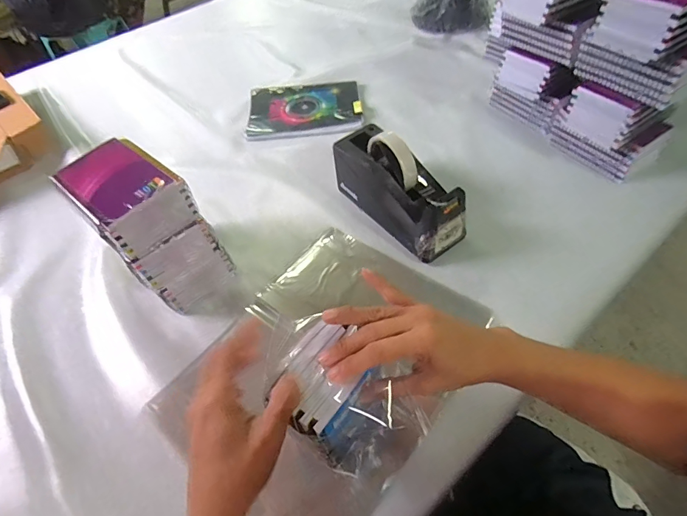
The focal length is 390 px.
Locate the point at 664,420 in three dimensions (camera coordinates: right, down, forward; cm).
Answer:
(24.1, 12.2, 29.2)

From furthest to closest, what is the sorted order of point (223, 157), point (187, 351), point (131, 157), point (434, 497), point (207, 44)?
point (207, 44)
point (223, 157)
point (187, 351)
point (131, 157)
point (434, 497)

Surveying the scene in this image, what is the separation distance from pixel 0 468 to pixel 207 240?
314 mm

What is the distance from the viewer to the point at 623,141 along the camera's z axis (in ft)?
1.713

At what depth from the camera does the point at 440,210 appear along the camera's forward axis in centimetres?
46.3

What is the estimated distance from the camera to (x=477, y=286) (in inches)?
19.58

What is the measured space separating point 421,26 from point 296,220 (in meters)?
0.608

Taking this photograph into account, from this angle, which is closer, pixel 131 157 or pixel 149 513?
pixel 149 513

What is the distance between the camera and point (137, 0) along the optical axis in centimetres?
178.3

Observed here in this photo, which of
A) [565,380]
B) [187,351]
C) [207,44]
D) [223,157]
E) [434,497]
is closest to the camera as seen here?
[565,380]

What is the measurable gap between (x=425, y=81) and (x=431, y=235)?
1.362ft

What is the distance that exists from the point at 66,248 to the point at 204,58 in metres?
0.566

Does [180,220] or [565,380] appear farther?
[180,220]

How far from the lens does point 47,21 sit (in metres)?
1.583

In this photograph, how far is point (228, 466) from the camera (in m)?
0.248

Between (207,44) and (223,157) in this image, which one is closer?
(223,157)

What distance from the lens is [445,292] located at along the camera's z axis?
0.498 m

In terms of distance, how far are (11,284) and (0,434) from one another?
23.3 centimetres

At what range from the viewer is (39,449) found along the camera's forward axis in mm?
419

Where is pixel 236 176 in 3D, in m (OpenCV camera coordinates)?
(-0.180, -0.137, 0.650)

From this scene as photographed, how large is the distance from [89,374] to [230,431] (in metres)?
0.314

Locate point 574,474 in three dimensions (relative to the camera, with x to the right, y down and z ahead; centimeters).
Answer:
(28.3, 26.6, 47.6)

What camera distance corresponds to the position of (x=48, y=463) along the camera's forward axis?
414 mm
